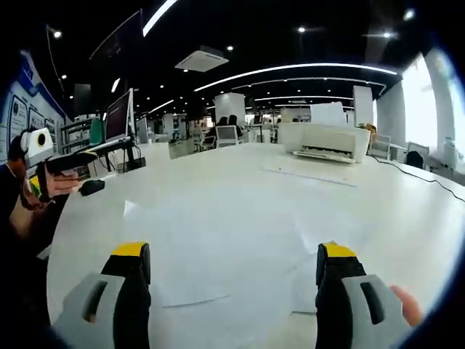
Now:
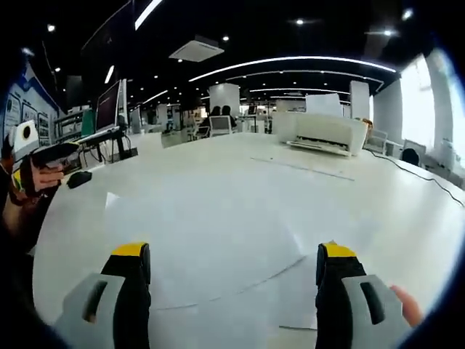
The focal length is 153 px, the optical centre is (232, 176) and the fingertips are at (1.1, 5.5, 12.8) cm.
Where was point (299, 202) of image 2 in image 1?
[306, 208]
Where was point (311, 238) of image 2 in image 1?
[316, 239]
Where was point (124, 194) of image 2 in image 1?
[136, 202]
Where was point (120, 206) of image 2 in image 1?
[133, 213]
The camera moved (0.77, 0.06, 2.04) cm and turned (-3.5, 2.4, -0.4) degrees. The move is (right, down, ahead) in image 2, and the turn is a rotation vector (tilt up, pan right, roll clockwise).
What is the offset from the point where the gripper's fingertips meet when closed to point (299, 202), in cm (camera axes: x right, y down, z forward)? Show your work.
Same point in image 1: (306, 208)
Lens distortion: small
With the camera's turn undone = (306, 208) rotated by (3.5, -2.4, 0.4) degrees = (297, 198)
Parallax in y = 198 − 202 = -4 px, too small to triangulate
Depth by eye ≈ 21.2 cm
Right of the camera ≈ 10.0 cm
Down from the camera ≈ 3.9 cm
From the fingertips = (right, down, depth) − fingertips = (10.0, 3.9, 21.2) − (1.1, 5.5, 12.8) = (8.9, -1.6, 8.4) cm
Between the fingers? no
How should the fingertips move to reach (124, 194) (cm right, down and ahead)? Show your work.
Same point in image 1: (136, 202)
Lens distortion: too large to triangulate
Depth by eye ≈ 24.5 cm
Right of the camera ≈ -21.3 cm
Down from the camera ≈ 3.5 cm
From the fingertips = (right, down, depth) − fingertips = (-21.3, 3.5, 24.5) − (1.1, 5.5, 12.8) = (-22.4, -2.0, 11.7) cm
Between the fingers? no
